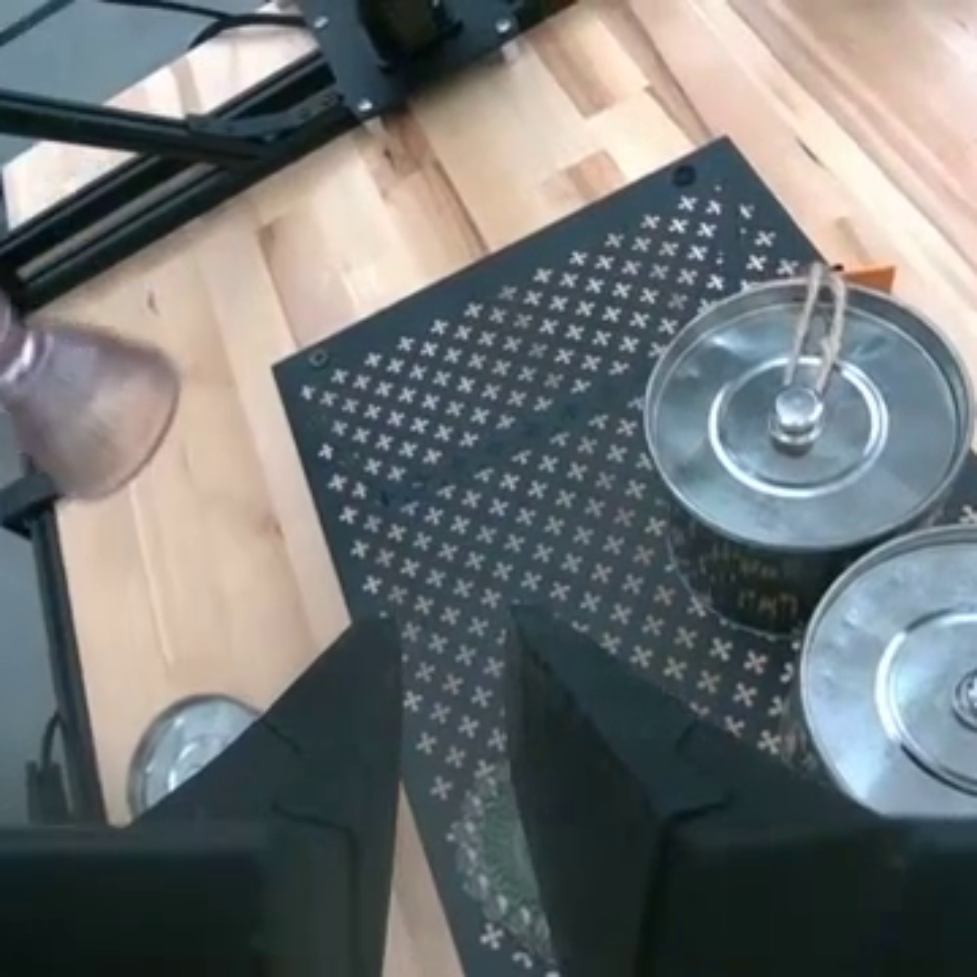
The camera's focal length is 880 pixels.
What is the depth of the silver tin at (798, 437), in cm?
23.1
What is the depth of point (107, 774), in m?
0.508
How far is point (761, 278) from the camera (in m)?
0.333
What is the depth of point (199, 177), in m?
0.656
